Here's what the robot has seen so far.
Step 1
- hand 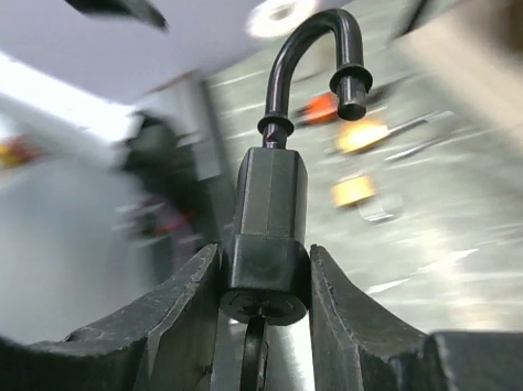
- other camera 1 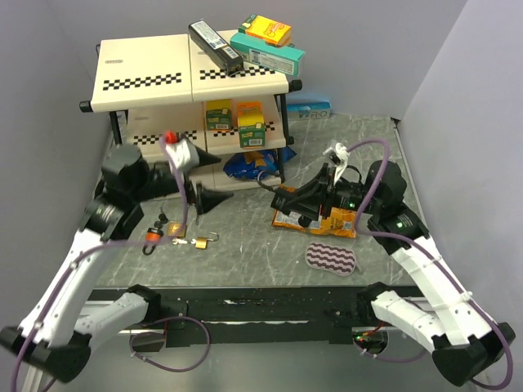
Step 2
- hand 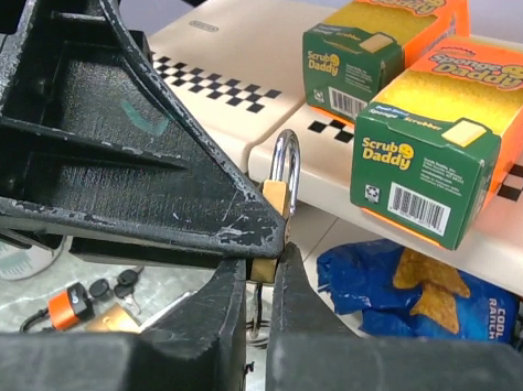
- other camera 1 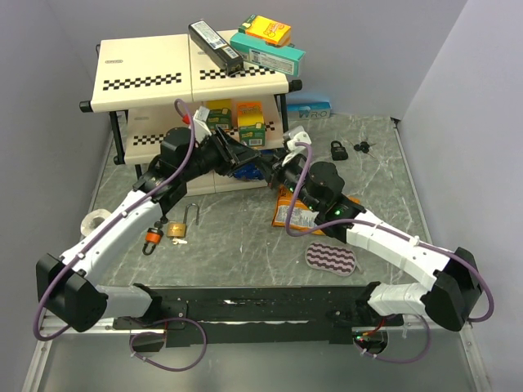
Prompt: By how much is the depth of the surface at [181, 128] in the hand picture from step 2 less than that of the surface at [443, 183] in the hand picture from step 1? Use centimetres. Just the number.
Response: 36.5

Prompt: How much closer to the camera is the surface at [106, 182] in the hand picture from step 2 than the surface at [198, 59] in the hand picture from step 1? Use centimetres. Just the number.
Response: 69.0

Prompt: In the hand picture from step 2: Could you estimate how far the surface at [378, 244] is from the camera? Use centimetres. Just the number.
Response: 41.9

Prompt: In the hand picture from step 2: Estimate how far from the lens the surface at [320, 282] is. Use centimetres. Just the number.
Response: 41.7

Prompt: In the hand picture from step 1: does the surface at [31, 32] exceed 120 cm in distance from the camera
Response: No

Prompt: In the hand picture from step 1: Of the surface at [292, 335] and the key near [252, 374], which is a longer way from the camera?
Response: surface at [292, 335]

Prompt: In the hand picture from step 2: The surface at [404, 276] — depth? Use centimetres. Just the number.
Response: 38.2

